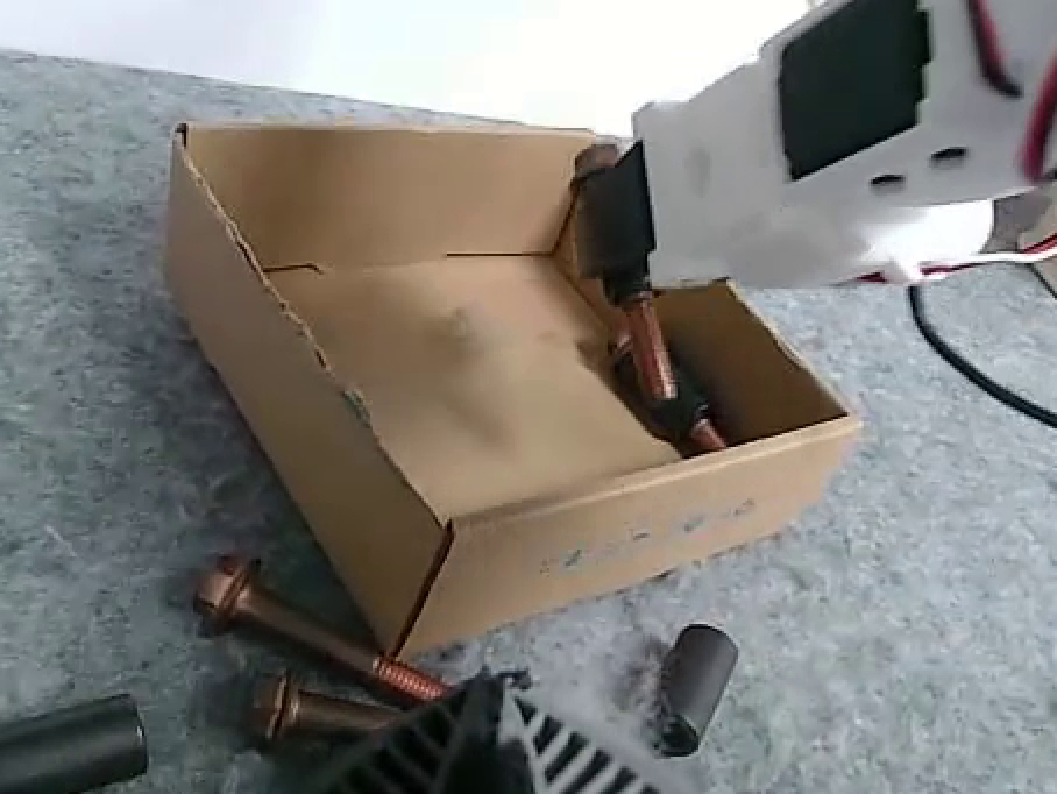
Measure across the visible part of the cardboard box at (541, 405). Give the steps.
Actual size ≈ 16.0 cm
Edge pixels: (374, 128), (644, 575)
Size in the image = √((644 - 374)² + (575 - 128)²) = 522 px
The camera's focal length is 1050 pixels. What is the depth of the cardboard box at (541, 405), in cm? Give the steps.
Distance = focal length × actual size / size in the image = 1050 × 16.0 / 522 = 32.2 cm
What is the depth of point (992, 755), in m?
0.312
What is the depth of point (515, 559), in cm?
25.0
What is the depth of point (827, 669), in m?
0.313
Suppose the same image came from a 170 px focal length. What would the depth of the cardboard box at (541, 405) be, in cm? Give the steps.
Distance = focal length × actual size / size in the image = 170 × 16.0 / 522 = 5.2 cm
